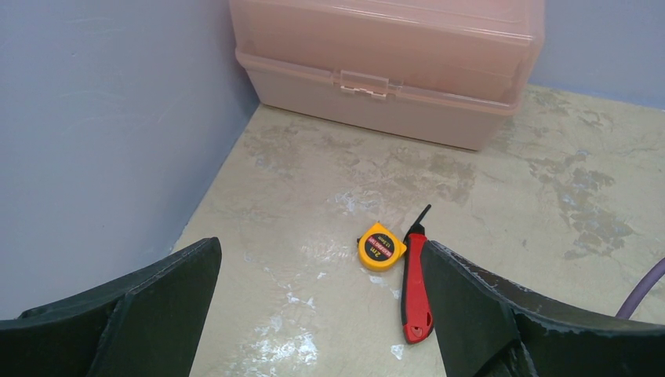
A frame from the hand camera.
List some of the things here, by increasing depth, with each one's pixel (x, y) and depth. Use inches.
pink plastic storage box: [452, 72]; 17.2 in
yellow tape measure: [379, 249]; 18.0 in

